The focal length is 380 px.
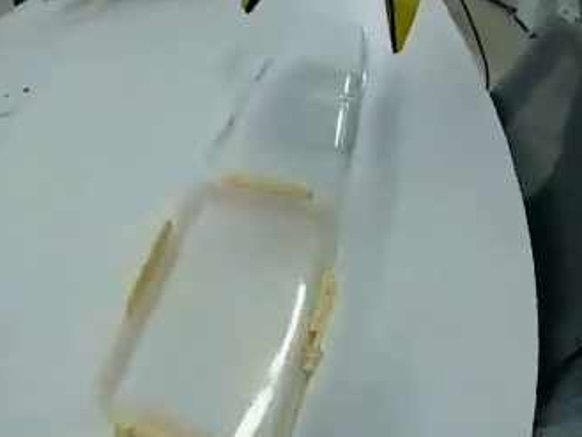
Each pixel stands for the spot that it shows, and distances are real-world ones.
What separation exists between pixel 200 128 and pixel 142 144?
5.4 centimetres

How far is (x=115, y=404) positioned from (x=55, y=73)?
1.497ft

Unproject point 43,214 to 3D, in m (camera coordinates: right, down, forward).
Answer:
(-0.194, -0.010, 0.252)

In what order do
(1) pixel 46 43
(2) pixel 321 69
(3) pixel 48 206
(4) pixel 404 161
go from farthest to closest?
(1) pixel 46 43
(2) pixel 321 69
(4) pixel 404 161
(3) pixel 48 206

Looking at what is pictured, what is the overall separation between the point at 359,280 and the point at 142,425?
0.155 meters

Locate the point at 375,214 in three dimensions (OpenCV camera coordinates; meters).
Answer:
(0.063, -0.004, 0.272)

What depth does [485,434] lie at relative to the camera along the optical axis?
7.00 inches

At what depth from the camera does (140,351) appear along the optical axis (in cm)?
19.0

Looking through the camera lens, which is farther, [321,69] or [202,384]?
[321,69]

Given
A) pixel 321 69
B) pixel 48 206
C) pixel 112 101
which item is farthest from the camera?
pixel 321 69

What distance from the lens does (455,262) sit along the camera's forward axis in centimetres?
25.2

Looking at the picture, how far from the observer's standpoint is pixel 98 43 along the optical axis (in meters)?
0.476

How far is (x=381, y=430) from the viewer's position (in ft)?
0.578

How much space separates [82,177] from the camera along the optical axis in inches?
11.03

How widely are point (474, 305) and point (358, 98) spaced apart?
0.761ft

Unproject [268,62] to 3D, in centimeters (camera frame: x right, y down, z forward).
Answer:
(-1.7, -18.2, 41.3)

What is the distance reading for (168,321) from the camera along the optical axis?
0.668ft

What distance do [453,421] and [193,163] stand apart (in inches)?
10.24

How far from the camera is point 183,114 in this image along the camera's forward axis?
0.339 meters

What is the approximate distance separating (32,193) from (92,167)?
5.9 centimetres

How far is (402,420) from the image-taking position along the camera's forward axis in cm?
18.1

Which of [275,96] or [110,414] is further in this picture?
[275,96]

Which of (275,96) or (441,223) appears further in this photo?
(275,96)
